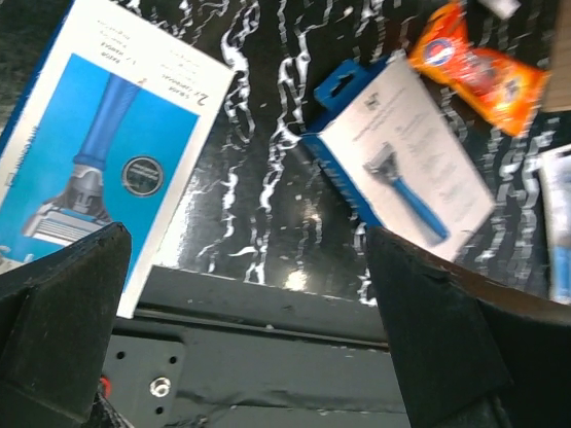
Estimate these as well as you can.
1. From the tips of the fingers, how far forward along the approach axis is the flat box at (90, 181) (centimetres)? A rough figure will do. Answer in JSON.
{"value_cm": 9}
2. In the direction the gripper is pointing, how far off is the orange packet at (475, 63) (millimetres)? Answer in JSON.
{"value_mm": 255}
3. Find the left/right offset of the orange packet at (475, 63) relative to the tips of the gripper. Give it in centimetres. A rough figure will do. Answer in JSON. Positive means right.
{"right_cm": 21}
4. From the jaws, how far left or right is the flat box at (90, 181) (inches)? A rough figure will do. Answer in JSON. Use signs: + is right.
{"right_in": -4}
